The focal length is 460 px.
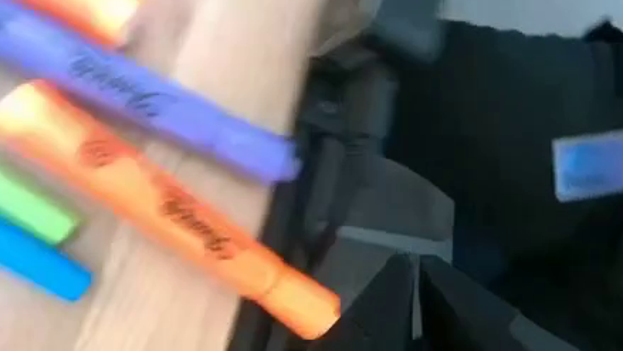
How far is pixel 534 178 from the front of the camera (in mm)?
460

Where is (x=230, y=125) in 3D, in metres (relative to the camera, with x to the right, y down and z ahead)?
(-0.027, -0.017, 0.166)

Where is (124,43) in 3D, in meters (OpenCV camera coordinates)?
(-0.062, -0.044, 0.163)

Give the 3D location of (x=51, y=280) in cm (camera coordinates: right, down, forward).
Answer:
(-7.7, 3.2, 14.6)

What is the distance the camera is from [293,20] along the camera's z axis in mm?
195

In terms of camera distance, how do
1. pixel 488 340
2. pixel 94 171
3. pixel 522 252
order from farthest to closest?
pixel 522 252 → pixel 94 171 → pixel 488 340

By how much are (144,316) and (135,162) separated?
0.053m

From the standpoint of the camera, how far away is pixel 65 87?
0.506 ft

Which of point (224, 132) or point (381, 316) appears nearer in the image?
point (381, 316)

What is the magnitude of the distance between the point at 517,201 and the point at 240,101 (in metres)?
0.388

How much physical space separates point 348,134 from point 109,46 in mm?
86

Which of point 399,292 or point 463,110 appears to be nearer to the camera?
point 399,292

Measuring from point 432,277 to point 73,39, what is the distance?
0.431 ft

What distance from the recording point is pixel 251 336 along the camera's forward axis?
0.577 feet

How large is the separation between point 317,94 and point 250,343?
0.329 ft

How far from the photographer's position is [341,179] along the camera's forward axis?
17.8 centimetres

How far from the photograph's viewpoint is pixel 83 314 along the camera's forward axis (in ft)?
0.515

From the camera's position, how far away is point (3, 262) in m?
0.142

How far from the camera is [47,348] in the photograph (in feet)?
0.501

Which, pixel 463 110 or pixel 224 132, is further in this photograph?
pixel 463 110

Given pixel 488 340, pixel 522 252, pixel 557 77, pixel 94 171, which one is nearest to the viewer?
pixel 488 340

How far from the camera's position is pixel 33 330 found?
152 mm

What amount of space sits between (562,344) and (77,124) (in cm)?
14.6
